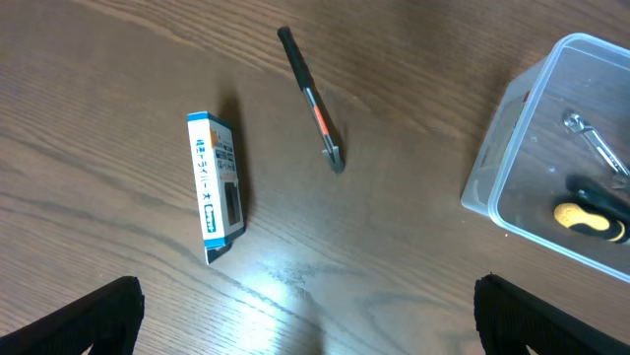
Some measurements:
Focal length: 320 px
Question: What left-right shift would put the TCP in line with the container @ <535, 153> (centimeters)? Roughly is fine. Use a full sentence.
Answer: For the fingers to line up with the container @ <535, 153>, the hand should shift 26cm right.

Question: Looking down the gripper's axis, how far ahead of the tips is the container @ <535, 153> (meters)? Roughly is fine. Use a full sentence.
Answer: The approach depth from the fingertips to the container @ <535, 153> is about 0.28m.

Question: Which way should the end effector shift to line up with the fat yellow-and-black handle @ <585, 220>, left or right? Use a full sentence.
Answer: To line up with the fat yellow-and-black handle @ <585, 220>, the gripper must shift right.

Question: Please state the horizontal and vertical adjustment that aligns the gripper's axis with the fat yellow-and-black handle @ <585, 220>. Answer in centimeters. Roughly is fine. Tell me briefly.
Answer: It's 29cm right and 12cm down.

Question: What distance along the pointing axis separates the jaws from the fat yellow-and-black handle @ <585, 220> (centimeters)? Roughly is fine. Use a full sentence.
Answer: The along-axis distance from the fingertips to the fat yellow-and-black handle @ <585, 220> works out to 22cm.

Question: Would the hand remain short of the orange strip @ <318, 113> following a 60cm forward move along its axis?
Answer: no

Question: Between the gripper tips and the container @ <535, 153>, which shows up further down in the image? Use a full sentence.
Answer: The gripper tips are further down in the image.

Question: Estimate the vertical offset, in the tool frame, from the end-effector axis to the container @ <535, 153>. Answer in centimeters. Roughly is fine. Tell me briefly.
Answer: Move the gripper 7cm down.

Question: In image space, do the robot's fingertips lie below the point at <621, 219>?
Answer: Yes.

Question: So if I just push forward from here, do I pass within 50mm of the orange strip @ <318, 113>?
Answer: yes

